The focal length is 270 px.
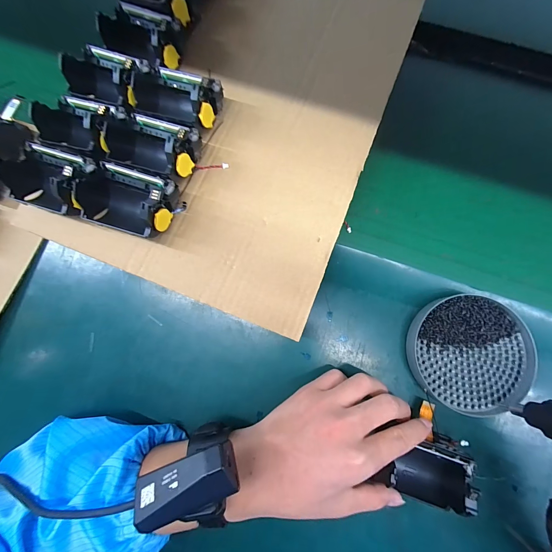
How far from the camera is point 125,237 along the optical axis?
25.2cm

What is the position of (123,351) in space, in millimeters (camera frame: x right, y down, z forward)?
(-161, 80, 288)

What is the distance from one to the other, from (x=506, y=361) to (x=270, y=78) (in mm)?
379

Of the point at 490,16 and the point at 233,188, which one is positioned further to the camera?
the point at 490,16

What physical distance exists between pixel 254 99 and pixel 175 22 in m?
0.100

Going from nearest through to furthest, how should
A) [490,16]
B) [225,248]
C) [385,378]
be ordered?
[225,248] → [385,378] → [490,16]

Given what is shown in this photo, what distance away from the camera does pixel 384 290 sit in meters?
0.296

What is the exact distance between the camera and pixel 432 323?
0.275 meters

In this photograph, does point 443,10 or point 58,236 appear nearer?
point 58,236

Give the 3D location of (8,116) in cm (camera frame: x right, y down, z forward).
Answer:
(-30.2, -18.1, 30.8)

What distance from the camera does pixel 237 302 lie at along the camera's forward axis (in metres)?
0.239

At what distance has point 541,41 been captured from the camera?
0.463 meters

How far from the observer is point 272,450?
0.722 ft

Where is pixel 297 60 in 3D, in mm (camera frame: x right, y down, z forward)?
(23, -233, 294)

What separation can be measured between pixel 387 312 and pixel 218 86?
282 millimetres

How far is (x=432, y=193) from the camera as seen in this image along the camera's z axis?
32.2 centimetres

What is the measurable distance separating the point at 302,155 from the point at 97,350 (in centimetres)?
29.5

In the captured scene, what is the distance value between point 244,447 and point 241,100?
0.333 m

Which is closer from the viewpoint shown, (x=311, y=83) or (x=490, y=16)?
(x=311, y=83)

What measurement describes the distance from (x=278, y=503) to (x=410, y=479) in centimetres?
13.9

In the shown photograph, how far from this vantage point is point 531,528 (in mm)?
257

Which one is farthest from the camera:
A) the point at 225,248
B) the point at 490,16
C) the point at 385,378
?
the point at 490,16

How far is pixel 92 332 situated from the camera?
0.292 meters
